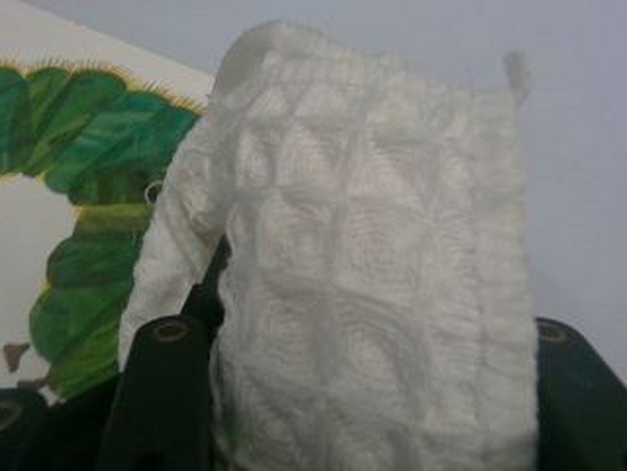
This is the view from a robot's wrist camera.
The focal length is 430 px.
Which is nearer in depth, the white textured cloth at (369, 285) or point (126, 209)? white textured cloth at (369, 285)
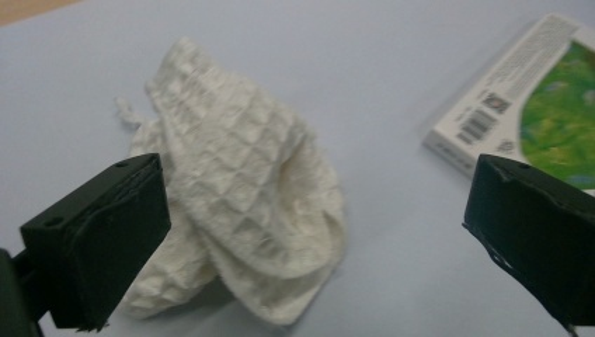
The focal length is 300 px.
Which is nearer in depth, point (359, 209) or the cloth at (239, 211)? cloth at (239, 211)
